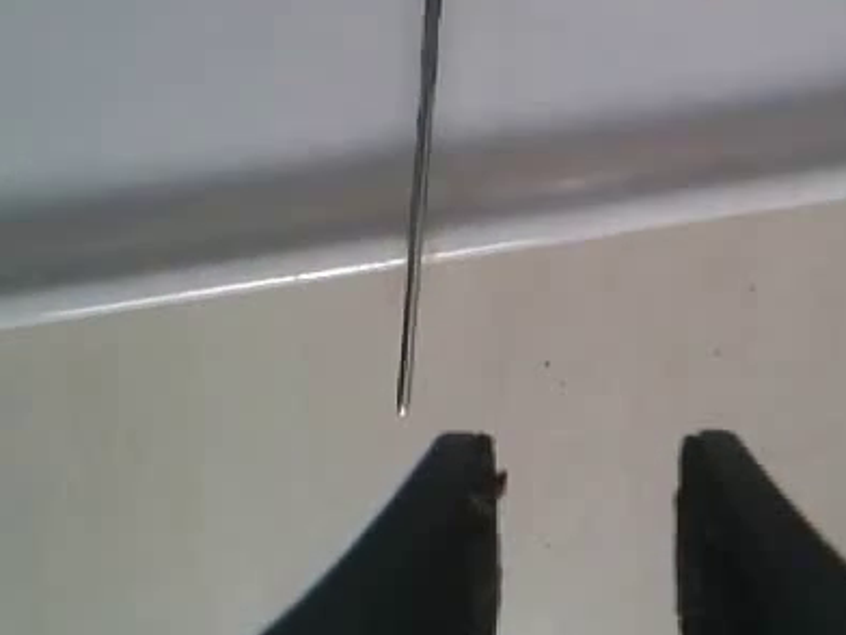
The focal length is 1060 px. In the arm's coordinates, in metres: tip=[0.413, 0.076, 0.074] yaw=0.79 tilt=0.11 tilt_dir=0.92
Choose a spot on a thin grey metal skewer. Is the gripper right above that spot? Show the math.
Thin grey metal skewer: pixel (419, 247)
Going straight down, the gripper lands at: (535, 240)
Offset right in the image ≈ -0.022 m
Offset up in the image ≈ -0.001 m
Image right, in the arm's axes = (cos(yaw), sin(yaw)) = (cos(0.79), sin(0.79)) = (0.704, 0.710)
Image up, in the arm's axes = (-sin(yaw), cos(yaw)) = (-0.710, 0.704)
Move = offset right × image right + offset up × image up = -0.022 × (0.704, 0.710) + (-0.001) × (-0.710, 0.704) = (-0.015, -0.016) m
Goal = tip + move = (0.413, 0.076) + (-0.015, -0.016) = (0.398, 0.060) m
Length of the move = √((-0.015)² + (-0.016)²) = 0.022 m
Lined up (within 0.02 m)? 0.022 ≥ 0.02, so no
